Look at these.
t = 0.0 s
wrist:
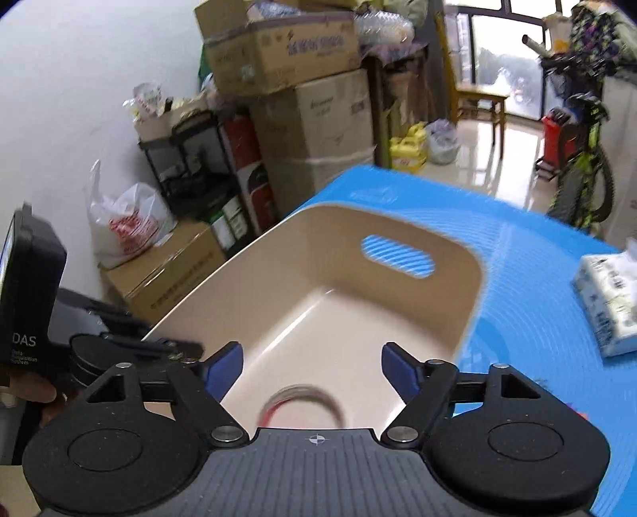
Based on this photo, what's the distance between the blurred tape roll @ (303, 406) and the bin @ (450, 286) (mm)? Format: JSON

{"value_mm": 181}

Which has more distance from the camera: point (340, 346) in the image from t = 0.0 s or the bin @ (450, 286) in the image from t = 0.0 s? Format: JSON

{"value": "point (340, 346) in the image from t = 0.0 s"}

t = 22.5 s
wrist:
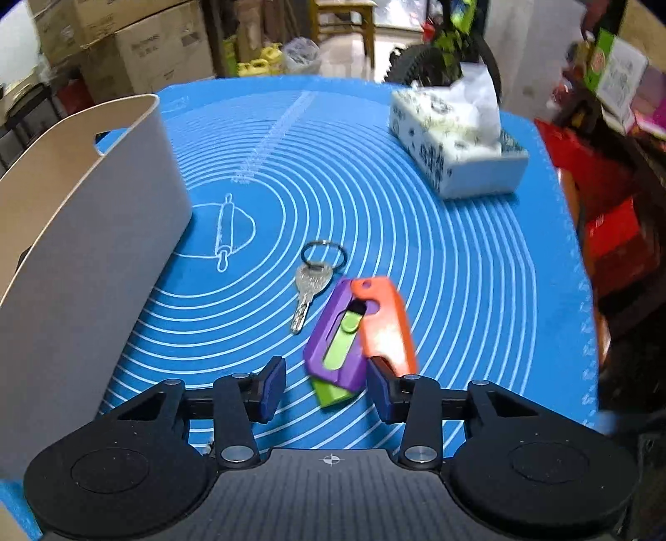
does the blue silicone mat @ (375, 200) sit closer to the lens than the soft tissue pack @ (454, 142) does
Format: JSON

{"value": false}

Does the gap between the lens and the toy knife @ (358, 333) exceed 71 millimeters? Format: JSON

{"value": true}

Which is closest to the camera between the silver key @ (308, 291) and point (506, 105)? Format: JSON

{"value": "silver key @ (308, 291)"}

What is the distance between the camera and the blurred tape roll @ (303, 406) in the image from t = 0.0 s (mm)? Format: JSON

{"value_mm": 272}

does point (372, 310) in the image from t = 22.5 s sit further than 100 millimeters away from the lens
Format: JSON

{"value": true}

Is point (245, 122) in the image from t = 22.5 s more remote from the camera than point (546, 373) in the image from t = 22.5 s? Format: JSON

{"value": true}

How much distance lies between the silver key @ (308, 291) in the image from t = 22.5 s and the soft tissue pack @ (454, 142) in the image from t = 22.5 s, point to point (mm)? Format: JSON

{"value_mm": 168}

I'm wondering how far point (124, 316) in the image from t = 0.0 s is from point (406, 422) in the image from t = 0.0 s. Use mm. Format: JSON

{"value_mm": 263}

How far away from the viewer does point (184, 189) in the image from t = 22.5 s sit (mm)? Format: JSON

{"value_mm": 220}

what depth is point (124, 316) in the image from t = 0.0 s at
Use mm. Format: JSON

{"value_mm": 233}

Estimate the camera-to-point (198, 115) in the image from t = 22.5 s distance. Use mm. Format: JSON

{"value_mm": 365}

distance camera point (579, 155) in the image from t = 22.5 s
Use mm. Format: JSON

{"value_mm": 588}

